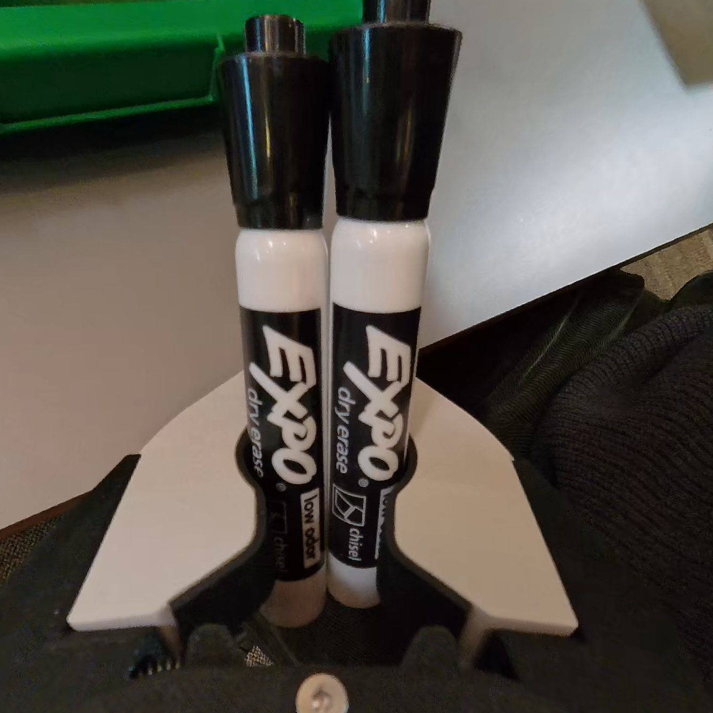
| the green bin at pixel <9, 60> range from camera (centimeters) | 12.9 |
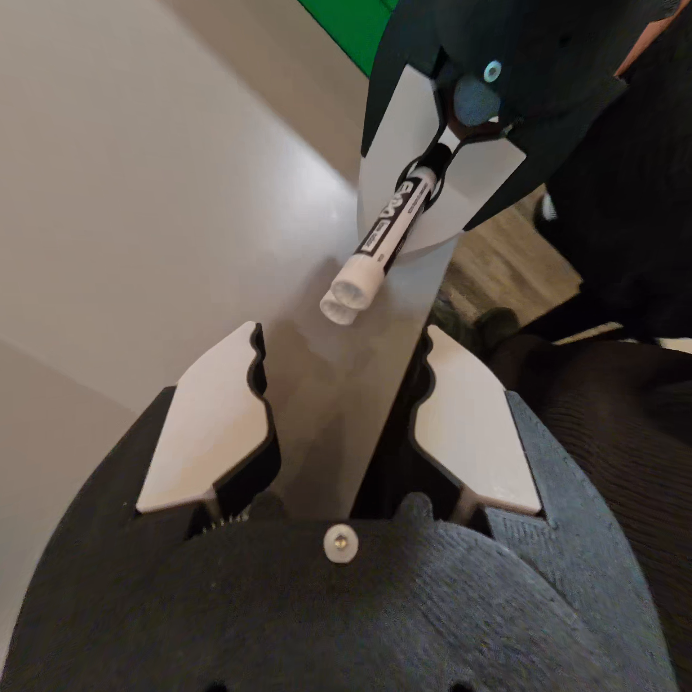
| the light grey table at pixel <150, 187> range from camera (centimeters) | 16.2 |
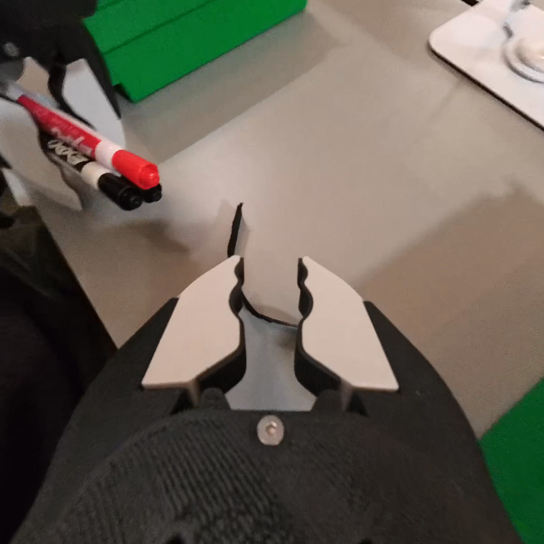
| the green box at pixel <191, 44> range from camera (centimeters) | 24.7 |
